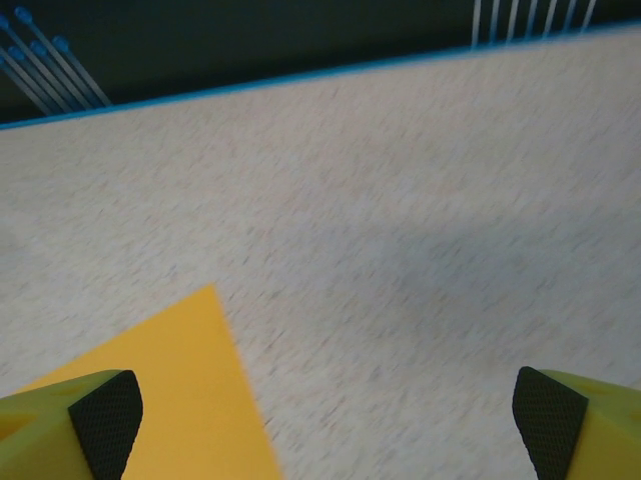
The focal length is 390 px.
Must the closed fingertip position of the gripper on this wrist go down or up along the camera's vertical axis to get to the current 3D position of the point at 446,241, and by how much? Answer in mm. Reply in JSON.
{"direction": "up", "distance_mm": 37}

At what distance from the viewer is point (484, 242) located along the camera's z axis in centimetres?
29.8

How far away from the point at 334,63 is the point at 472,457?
44.0cm

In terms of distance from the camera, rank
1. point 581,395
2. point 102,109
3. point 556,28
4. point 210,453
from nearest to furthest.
point 581,395, point 210,453, point 556,28, point 102,109

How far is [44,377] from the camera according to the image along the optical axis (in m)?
0.329

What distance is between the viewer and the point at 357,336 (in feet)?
0.928

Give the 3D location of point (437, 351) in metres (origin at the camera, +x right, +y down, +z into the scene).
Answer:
(0.078, 0.073, 0.264)

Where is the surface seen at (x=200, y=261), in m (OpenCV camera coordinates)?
(-0.110, 0.016, 0.356)

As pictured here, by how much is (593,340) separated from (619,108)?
218 mm

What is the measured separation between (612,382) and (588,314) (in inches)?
1.69

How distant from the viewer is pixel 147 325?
0.332m

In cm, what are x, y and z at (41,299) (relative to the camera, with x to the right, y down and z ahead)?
(-27.4, 5.4, 37.9)

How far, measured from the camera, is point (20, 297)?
0.388 m

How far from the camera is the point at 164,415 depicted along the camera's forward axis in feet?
0.935

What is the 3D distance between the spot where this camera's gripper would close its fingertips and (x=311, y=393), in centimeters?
18.8

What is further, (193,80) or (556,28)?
(193,80)

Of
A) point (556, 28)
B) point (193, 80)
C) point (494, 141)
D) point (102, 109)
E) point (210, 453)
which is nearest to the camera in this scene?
point (210, 453)

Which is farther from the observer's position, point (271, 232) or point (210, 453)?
point (271, 232)

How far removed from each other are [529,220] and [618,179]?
76 mm

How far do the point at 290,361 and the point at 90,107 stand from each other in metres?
0.522

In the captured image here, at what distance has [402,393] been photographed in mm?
254

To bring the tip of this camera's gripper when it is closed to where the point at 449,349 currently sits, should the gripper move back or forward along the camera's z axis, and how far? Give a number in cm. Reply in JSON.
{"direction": "forward", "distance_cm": 16.9}

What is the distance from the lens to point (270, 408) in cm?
27.0

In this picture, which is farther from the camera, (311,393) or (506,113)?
(506,113)

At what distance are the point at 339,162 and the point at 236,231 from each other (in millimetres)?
118

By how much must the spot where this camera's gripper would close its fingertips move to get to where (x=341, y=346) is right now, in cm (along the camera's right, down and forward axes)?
(1.2, 3.9, 18.8)

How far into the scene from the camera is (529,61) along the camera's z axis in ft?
1.295
